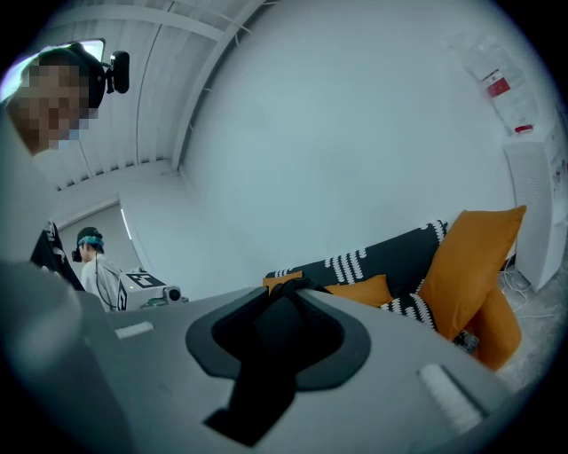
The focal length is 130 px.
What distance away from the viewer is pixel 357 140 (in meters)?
0.70

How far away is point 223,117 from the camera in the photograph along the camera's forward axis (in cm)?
122.6

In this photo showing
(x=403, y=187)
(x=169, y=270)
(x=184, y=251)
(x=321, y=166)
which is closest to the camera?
(x=403, y=187)

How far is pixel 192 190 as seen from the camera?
207.9cm

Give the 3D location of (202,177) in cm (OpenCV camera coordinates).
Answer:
(-116.8, -67.9, 178.1)

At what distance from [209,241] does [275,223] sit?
58.12 inches

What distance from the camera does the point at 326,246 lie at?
106.2 cm

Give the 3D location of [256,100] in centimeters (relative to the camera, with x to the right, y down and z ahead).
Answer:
(-23.0, -111.8, 96.0)

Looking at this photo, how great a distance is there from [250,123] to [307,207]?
943mm

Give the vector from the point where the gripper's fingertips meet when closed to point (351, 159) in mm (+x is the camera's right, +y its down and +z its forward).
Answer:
(455, -468, 657)

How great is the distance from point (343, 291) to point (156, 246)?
91.40 inches

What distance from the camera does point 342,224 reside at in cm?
93.6

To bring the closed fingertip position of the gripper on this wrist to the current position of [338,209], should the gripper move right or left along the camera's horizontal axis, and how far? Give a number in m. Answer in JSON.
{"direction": "right", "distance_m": 0.416}

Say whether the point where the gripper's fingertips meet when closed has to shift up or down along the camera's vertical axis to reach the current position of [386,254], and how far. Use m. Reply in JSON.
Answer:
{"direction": "down", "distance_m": 0.153}

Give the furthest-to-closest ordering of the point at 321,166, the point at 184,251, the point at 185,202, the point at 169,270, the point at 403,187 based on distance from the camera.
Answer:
the point at 185,202 → the point at 184,251 → the point at 169,270 → the point at 321,166 → the point at 403,187

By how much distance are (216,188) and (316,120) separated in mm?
1434

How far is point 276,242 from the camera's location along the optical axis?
1.35m

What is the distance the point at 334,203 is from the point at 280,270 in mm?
926

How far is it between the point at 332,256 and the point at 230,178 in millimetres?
1341

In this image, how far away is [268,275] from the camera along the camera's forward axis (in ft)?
5.25

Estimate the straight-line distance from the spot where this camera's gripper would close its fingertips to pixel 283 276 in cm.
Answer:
139.5

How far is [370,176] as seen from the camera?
28.70 inches

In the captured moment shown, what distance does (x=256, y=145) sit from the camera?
112.0 centimetres

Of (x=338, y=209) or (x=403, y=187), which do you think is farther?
(x=338, y=209)

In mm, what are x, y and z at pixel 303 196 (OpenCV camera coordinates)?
(171, -213, 1041)

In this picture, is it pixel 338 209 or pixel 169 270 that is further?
pixel 169 270

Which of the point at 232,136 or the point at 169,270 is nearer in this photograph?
the point at 232,136
